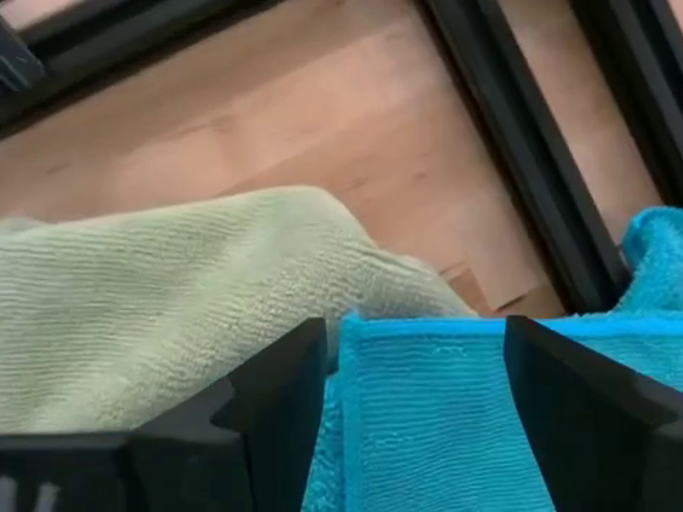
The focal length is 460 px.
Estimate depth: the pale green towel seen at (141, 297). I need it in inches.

6.1 in

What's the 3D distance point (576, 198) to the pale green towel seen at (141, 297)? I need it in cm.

15.6 cm

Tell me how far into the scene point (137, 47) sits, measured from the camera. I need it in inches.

6.7 in

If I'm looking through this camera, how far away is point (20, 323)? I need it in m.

0.154 m

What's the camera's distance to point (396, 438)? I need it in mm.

138 mm

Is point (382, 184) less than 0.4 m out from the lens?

Yes

